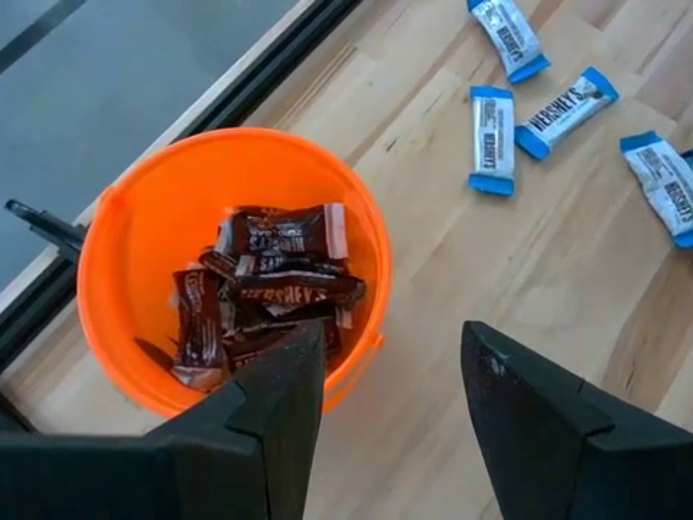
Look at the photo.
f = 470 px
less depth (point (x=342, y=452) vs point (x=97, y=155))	point (x=342, y=452)
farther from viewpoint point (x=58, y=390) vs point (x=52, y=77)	point (x=52, y=77)
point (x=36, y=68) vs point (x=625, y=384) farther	point (x=36, y=68)
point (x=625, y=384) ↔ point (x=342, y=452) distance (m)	0.193
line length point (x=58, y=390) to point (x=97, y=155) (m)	1.256
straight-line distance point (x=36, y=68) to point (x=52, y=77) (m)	0.069
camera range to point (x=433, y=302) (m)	0.327
